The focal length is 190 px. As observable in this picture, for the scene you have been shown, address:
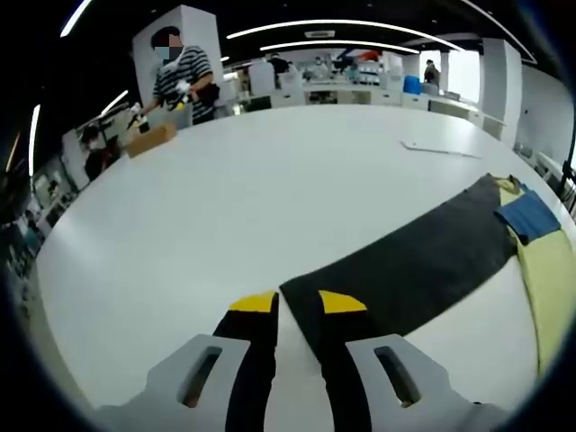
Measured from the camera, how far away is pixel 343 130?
487 millimetres

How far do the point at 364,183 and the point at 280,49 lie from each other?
5916 mm

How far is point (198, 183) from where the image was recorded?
1.219 feet

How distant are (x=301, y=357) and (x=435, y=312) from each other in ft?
0.39

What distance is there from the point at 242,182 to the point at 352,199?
0.649 feet

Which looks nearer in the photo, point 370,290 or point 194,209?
point 370,290

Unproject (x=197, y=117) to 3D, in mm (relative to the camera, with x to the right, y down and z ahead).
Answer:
(-641, -623, 1013)

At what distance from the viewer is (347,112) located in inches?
26.49

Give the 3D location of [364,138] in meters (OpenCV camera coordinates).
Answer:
(0.170, -0.188, 0.434)

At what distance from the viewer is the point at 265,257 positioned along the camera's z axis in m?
0.20

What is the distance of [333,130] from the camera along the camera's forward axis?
49.8 centimetres

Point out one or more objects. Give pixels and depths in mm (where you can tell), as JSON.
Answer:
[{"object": "striped shirt", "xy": [183, 75]}, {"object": "cardboard box", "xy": [150, 139], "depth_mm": 753}, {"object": "thin flat white strip", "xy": [439, 148], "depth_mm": 364}]

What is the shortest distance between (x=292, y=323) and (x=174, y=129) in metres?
1.11

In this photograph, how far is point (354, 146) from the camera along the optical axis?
1.304ft

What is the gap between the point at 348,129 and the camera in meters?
0.49

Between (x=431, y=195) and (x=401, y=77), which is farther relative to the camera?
(x=401, y=77)

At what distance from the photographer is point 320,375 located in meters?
0.10

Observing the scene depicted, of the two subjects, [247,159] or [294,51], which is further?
[294,51]
